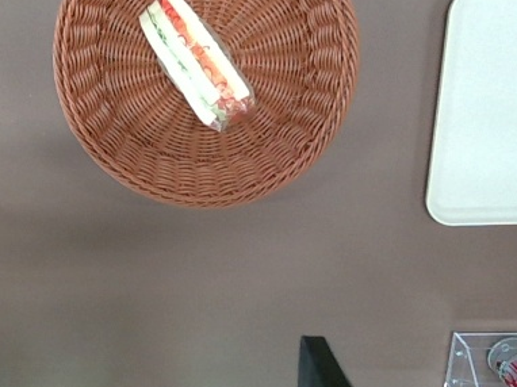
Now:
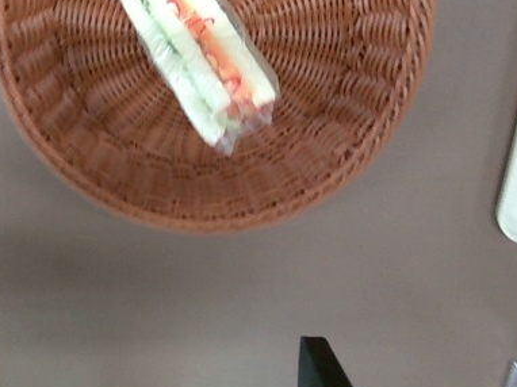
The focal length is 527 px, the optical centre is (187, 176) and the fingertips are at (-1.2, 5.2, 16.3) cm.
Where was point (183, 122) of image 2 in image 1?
[187, 126]
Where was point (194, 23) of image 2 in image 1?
[196, 49]
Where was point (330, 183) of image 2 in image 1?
[294, 168]
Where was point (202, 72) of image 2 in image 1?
[201, 79]
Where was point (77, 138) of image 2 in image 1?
[111, 136]
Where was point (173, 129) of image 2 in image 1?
[180, 132]
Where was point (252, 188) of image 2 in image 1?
[238, 175]
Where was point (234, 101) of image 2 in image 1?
[222, 97]
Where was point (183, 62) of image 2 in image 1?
[188, 74]
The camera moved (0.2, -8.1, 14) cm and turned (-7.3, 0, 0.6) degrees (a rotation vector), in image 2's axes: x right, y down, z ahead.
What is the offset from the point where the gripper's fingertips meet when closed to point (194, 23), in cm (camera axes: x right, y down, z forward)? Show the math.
Same point in image 1: (196, 49)
Lens distortion: small
Corrected for the turn = (196, 49) rotated by (7.3, 0, -0.6) degrees = (195, -25)
Parallax in y = -25 - 23 = -48 px
Pixels from centre = -25 - 176 = -201 px
Depth = (focal length * move down - pixels from centre * move ahead) / parallax = (527 * (-8.1) - (-201) * 14) / (-48) = (-4268.7 - (-2814)) / (-48) = -1454.7 / (-48) = 30.3 cm
Right of the camera = (x - centre x) * depth / focal length = (194 - 187) * 30.3 / 527 = 0.4 cm
Down from the camera = (y - centre y) * depth / focal length = (23 - 176) * 30.3 / 527 = -8.8 cm
From the fingertips = (right, down, depth) - fingertips = (0.4, -8.8, 30.3) - (-1.2, 5.2, 16.3) = (1.6, -14.0, 14.0) cm
Between the fingers? no
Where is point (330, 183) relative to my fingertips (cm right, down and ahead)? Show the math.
Same point in image 1: (294, 168)
Lens distortion: small
Corrected for the turn = (294, 168) rotated by (7.3, 0, -0.6) degrees = (295, 99)
Parallax in y = 99 - 183 = -84 px
Pixels from centre = 99 - 176 = -77 px
Depth = (focal length * move down - pixels from centre * move ahead) / parallax = (527 * (-8.1) - (-77) * 14) / (-84) = (-4268.7 - (-1078)) / (-84) = -3190.7 / (-84) = 38.0 cm
Right of the camera = (x - centre x) * depth / focal length = (330 - 187) * 38.0 / 527 = 10.3 cm
Down from the camera = (y - centre y) * depth / focal length = (183 - 176) * 38.0 / 527 = 0.5 cm
From the fingertips = (right, down, depth) - fingertips = (10.3, 0.5, 38.0) - (-1.2, 5.2, 16.3) = (11.5, -4.7, 21.7) cm
Between the fingers? no
